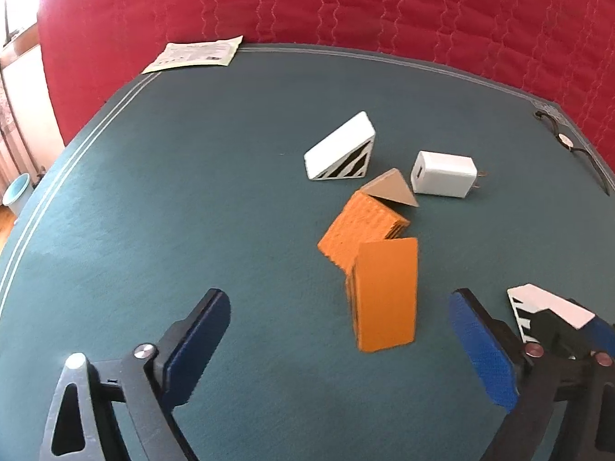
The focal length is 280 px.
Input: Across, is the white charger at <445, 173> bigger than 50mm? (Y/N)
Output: N
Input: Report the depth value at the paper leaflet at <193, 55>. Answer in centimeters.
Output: 33.6cm
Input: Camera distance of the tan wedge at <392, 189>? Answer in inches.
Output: 6.8in
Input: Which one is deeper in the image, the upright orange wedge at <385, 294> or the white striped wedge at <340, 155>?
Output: the white striped wedge
